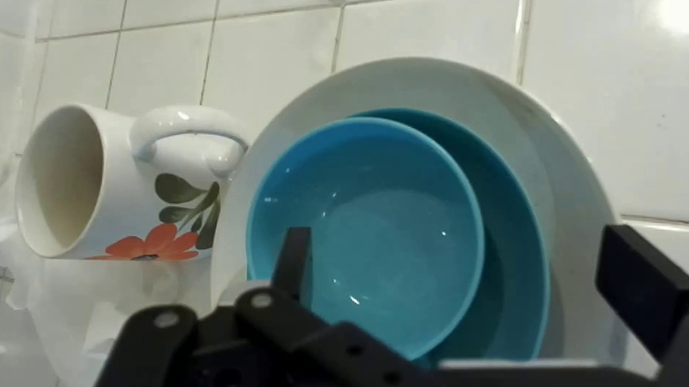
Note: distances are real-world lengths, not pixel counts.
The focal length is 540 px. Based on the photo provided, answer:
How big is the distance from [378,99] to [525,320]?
4.98 inches

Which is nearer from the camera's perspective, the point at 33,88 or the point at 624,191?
the point at 624,191

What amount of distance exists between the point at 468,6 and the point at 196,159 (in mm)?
171

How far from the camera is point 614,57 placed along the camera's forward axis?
0.234 metres

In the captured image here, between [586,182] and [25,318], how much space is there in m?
0.462

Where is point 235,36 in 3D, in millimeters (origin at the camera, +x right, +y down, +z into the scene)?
(-75, -108, 368)

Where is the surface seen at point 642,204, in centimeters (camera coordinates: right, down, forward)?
(12.4, 0.4, 22.1)

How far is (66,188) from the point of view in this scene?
312mm

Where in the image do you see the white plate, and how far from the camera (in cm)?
(470, 87), 23.8 cm

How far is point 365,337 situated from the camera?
96 millimetres

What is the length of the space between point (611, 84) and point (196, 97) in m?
0.269

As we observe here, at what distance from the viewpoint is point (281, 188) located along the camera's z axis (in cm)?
24.3

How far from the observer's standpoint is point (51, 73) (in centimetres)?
49.7

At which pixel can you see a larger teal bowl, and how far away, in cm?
[522, 277], 20.9 cm

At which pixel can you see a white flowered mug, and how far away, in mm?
(111, 181), 260 mm

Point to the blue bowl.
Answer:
(389, 239)

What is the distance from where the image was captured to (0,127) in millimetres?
507

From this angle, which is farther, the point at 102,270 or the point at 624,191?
the point at 102,270

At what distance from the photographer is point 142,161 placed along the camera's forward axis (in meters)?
0.274

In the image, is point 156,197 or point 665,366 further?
point 156,197

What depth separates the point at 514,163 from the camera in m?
0.236
